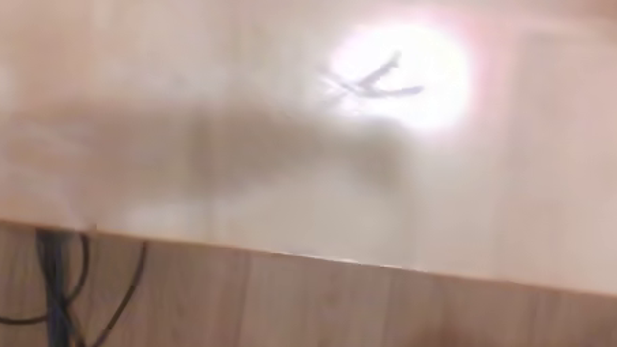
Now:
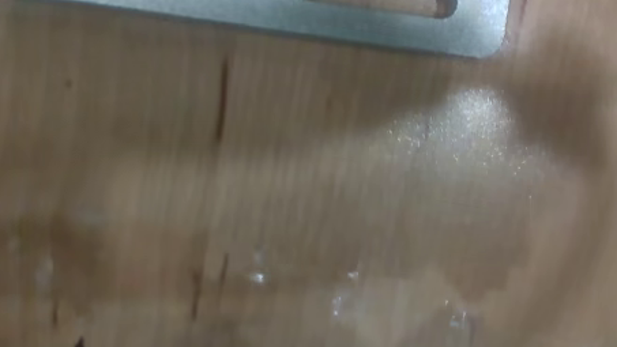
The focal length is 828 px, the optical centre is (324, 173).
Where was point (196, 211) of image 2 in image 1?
out of view
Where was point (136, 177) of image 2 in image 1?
out of view
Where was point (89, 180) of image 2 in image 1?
out of view
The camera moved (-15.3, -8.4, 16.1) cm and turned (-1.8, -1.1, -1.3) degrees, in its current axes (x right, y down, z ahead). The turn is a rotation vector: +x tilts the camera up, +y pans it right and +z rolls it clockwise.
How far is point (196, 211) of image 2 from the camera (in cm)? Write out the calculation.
Same point in image 1: out of view, so can't triangulate
Depth ≈ 17.8 cm
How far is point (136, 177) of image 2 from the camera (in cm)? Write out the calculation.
Same point in image 1: out of view, so can't triangulate
Depth ≈ 17.6 cm
